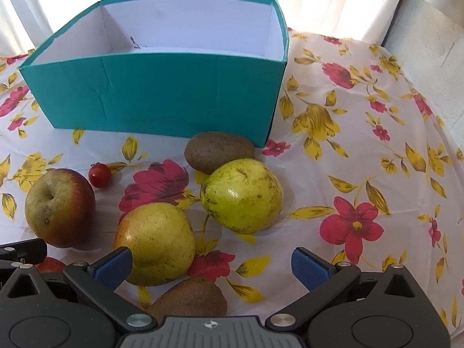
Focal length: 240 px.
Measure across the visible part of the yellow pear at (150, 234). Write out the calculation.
Physical size: about 6.0 cm
Edge pixels: (140, 206), (169, 282)
Apparent size = sqrt((169 - 140)^2 + (282 - 206)^2) = 81 px
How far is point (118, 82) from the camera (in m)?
0.199
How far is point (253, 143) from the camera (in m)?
0.231
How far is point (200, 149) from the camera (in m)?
0.222
